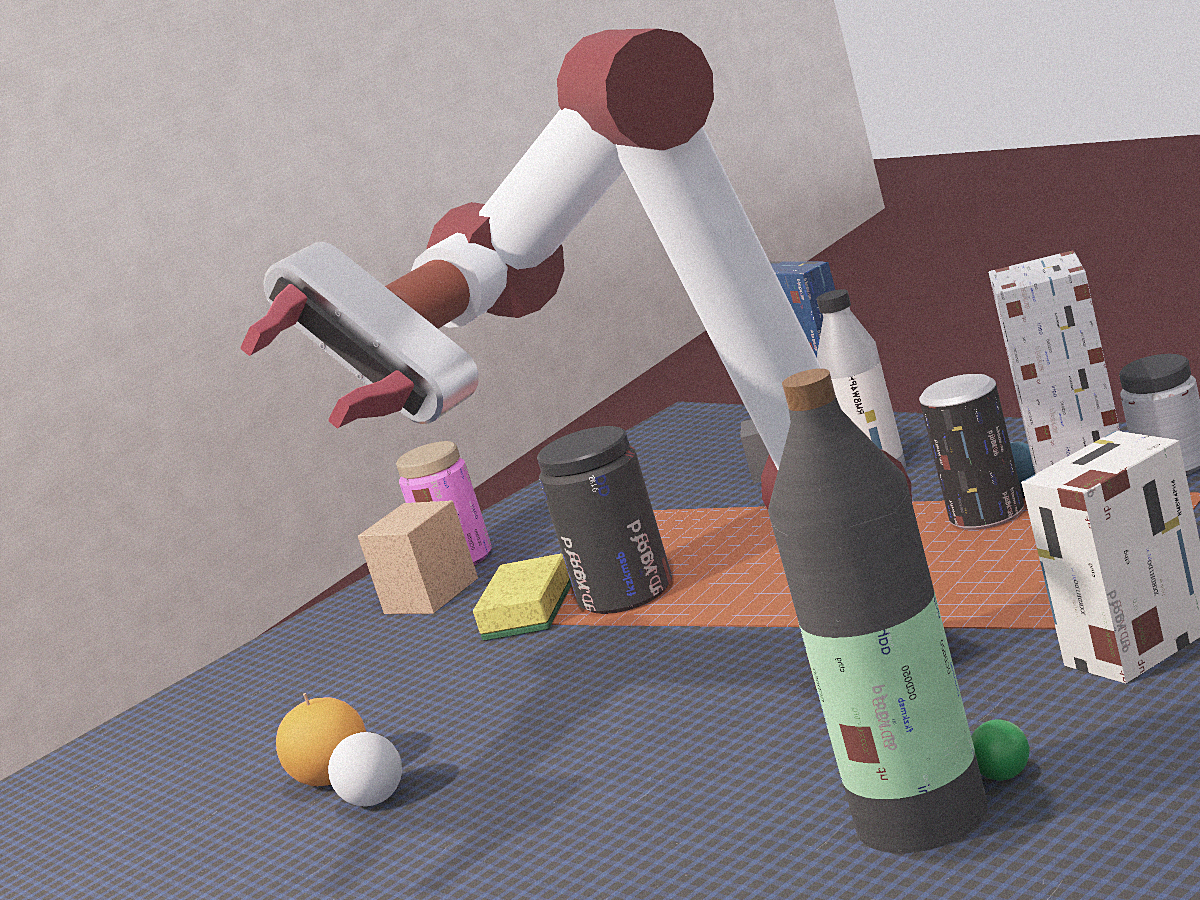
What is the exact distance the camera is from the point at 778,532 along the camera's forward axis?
1271 mm

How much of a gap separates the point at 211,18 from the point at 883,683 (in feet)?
12.086

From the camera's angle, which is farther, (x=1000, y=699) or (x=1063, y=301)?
(x=1063, y=301)

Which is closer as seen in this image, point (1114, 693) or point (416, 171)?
point (1114, 693)

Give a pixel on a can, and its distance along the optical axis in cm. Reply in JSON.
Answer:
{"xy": [972, 451], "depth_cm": 174.3}

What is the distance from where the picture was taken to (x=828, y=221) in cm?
662.6

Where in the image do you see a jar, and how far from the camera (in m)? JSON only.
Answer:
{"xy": [604, 520], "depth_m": 1.791}

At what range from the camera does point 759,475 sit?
204.4cm

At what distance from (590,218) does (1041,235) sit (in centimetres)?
136.5

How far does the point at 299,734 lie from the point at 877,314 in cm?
426.1

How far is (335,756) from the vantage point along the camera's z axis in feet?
5.186

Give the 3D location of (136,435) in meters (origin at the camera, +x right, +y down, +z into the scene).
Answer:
(-0.997, -0.031, 4.419)

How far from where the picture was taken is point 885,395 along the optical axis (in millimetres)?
1941

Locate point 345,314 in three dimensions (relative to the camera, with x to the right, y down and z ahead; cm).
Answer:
(-17.2, -9.2, 138.8)

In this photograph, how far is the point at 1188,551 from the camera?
145.7 cm

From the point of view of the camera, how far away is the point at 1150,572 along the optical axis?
4.722ft

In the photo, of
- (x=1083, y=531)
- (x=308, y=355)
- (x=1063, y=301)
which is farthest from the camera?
(x=308, y=355)

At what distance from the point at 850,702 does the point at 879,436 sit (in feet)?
2.253

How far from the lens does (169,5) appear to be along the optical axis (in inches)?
178.31
